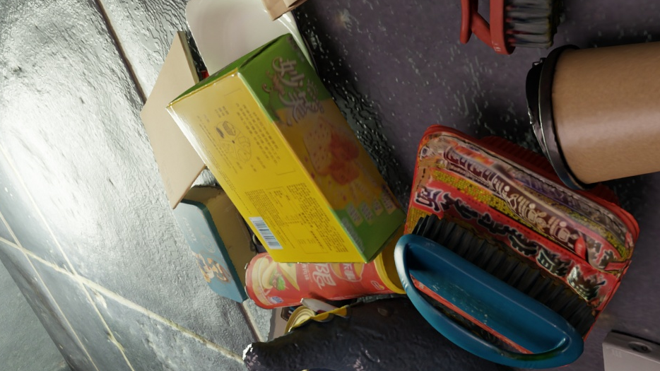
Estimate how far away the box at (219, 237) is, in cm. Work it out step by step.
Edge pixels: (192, 187), (248, 298)
True size parallel to the image plane ≈ 17.5 cm
Size in pixels = √((248 − 192)² + (298 − 187)²) = 124 px
Focal length ≈ 650 px
Distance from the camera = focal length × true size ÷ size in pixels = 650 × 17.5 ÷ 124 = 91.7 cm
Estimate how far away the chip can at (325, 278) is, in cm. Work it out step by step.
Edge pixels: (245, 279), (394, 262)
True size parallel to the image plane ≈ 16.3 cm
Size in pixels = √((394 − 245)² + (279 − 262)²) = 150 px
Distance from the camera = focal length × true size ÷ size in pixels = 650 × 16.3 ÷ 150 = 70.6 cm
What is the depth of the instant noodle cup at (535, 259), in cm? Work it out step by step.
Edge pixels: (414, 166), (627, 270)
True size parallel to the image plane ≈ 18.7 cm
Size in pixels = √((627 − 414)² + (270 − 166)²) = 237 px
Distance from the camera = focal length × true size ÷ size in pixels = 650 × 18.7 ÷ 237 = 51.3 cm
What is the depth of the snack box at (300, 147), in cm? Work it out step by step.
Edge pixels: (231, 62), (365, 263)
True size parallel to the image plane ≈ 23.2 cm
Size in pixels = √((365 − 231)² + (263 − 62)²) = 242 px
Distance from the camera = focal length × true size ÷ size in pixels = 650 × 23.2 ÷ 242 = 62.3 cm
